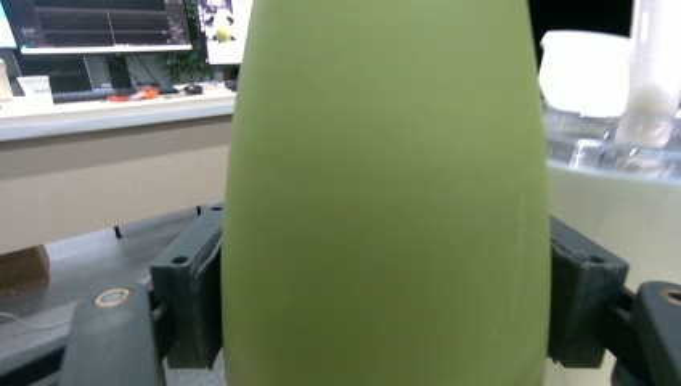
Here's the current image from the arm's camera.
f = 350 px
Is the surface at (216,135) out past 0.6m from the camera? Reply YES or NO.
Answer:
YES
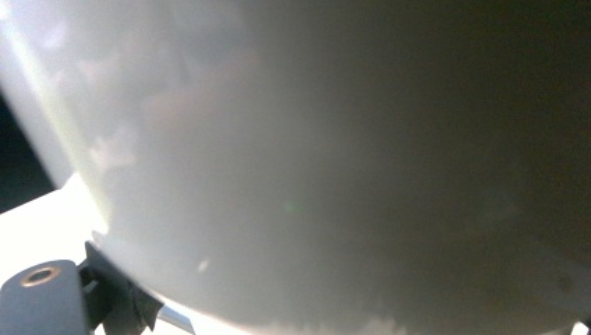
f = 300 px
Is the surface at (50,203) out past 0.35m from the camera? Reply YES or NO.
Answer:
YES
